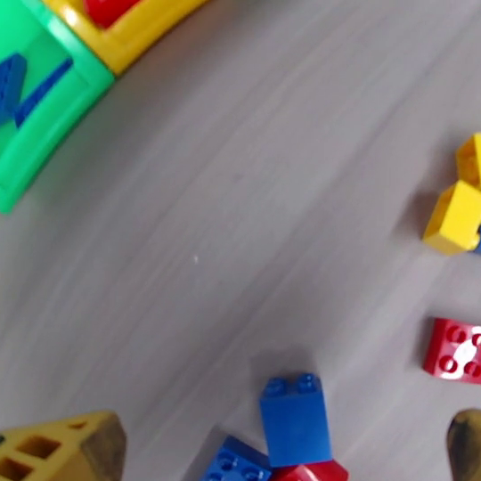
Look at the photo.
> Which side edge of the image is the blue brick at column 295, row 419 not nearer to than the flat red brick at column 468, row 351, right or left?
right
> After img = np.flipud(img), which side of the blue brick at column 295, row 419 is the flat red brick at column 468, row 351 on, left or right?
right
